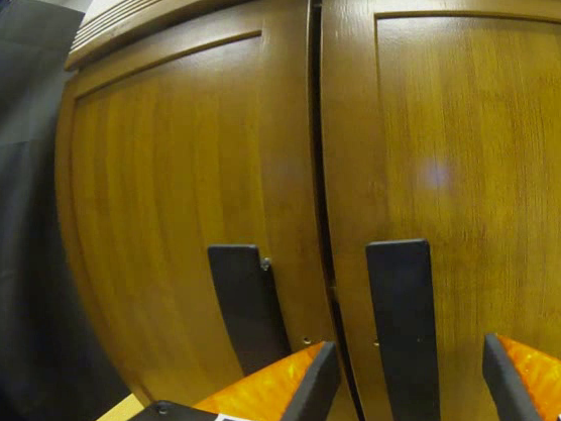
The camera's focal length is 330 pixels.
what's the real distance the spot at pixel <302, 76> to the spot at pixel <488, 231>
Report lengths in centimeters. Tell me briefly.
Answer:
Looks like 15.5 centimetres.
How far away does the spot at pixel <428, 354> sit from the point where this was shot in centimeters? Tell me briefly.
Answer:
Estimated at 15.0 centimetres.
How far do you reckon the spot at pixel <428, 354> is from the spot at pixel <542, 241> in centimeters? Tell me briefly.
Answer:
Straight line: 10.3 centimetres.
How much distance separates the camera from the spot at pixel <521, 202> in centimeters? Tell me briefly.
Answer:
The camera is 14.3 centimetres from the spot at pixel <521, 202>.
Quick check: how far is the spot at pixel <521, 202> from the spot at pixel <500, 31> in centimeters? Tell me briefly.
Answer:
Looks like 12.3 centimetres.
